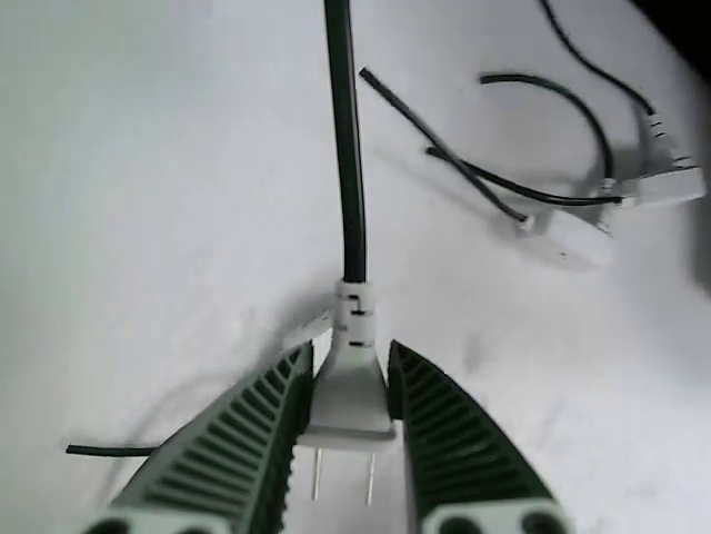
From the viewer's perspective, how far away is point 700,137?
1.121 ft

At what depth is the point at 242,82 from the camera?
28.7cm

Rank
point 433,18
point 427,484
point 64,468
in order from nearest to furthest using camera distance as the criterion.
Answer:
point 427,484 < point 64,468 < point 433,18

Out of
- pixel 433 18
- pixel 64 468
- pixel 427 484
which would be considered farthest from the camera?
pixel 433 18

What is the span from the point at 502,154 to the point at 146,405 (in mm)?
255

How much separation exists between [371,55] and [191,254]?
0.158m

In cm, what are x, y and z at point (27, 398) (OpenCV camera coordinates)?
(-17.1, 6.8, 26.1)

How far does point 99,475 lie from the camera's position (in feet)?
0.874

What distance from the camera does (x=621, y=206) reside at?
1.069 feet

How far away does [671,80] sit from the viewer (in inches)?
13.32

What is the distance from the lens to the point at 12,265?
0.262m

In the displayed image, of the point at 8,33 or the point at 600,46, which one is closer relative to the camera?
the point at 8,33

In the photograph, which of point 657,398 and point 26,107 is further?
point 657,398

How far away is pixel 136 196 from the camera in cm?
27.5

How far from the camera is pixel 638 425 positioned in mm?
329

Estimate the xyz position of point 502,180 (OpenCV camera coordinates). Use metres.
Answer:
(0.091, -0.054, 0.313)

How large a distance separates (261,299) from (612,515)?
26.3cm

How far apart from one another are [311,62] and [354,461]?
0.233 metres

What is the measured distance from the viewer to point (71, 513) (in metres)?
0.263

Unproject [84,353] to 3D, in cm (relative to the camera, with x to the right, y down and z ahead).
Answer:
(-14.3, 4.5, 26.7)

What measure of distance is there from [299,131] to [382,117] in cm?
5.1

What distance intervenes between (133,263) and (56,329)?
5.2cm

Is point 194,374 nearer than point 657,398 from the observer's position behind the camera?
Yes
